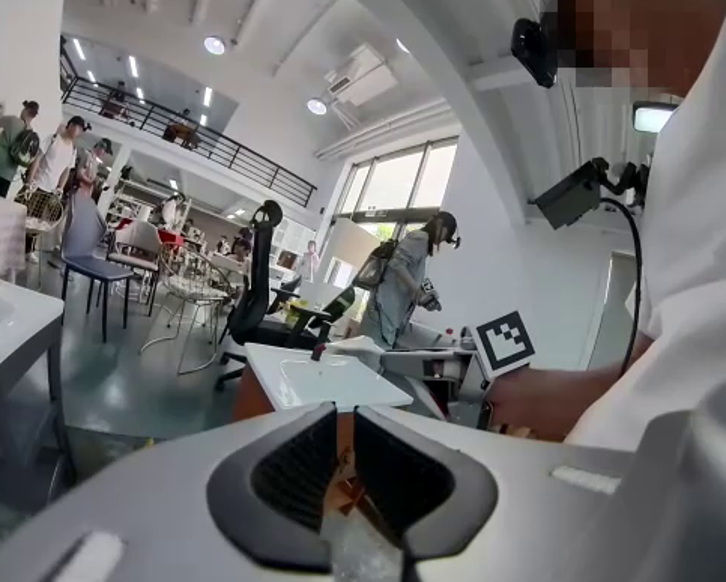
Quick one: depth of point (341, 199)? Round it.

625 cm

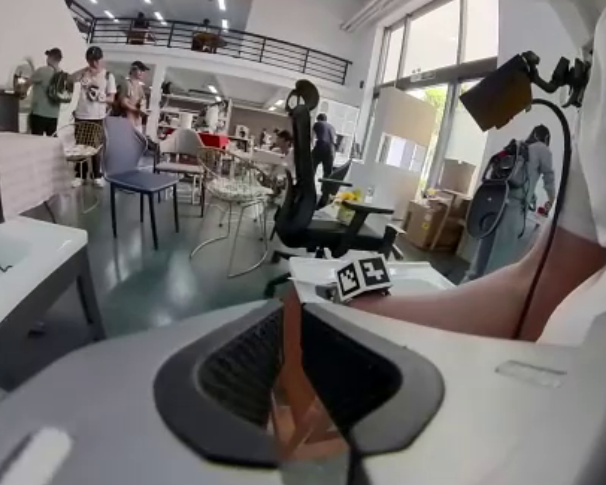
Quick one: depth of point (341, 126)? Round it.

454 cm

